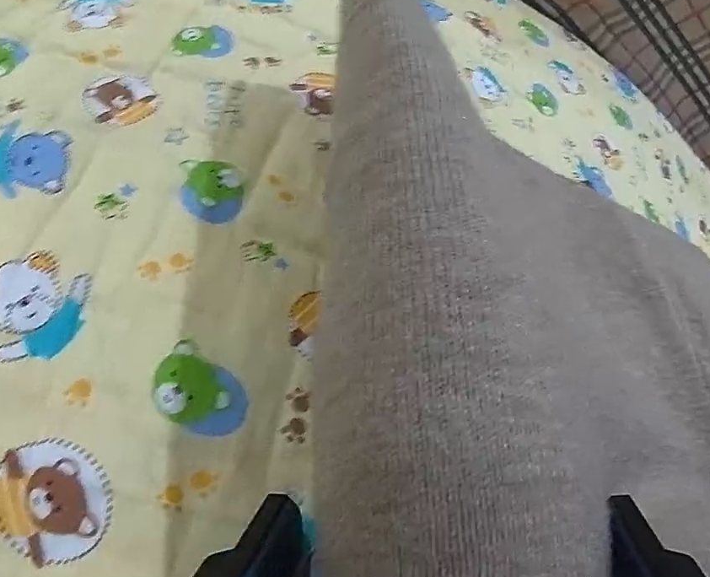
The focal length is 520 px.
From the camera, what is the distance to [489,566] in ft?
0.248

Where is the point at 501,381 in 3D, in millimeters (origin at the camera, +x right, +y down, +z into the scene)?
(27, 17, 94)

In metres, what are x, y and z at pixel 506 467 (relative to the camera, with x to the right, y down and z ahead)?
(0.026, 0.031, 0.085)

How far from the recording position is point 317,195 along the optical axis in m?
0.203

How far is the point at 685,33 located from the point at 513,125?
245 millimetres

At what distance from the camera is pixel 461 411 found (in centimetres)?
9.0

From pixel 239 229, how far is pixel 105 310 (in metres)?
0.056

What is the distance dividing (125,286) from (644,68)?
45.9 centimetres

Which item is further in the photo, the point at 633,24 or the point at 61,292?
the point at 633,24

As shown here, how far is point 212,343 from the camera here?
0.152 metres

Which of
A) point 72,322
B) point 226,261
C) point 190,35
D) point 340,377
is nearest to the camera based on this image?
point 340,377

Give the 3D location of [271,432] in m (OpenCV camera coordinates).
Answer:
(-0.025, 0.041, 0.146)

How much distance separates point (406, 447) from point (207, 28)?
0.218m

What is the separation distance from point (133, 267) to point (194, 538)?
0.081 meters

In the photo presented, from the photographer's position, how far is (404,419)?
91 mm

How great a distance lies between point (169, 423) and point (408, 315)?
75 mm

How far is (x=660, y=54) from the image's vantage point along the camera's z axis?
381 millimetres

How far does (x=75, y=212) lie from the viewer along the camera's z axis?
0.496ft

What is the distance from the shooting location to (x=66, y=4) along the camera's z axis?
19.1 cm

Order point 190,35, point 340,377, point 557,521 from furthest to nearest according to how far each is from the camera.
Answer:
1. point 190,35
2. point 340,377
3. point 557,521

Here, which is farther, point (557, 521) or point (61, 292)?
point (61, 292)

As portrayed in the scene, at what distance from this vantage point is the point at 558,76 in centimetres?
35.4
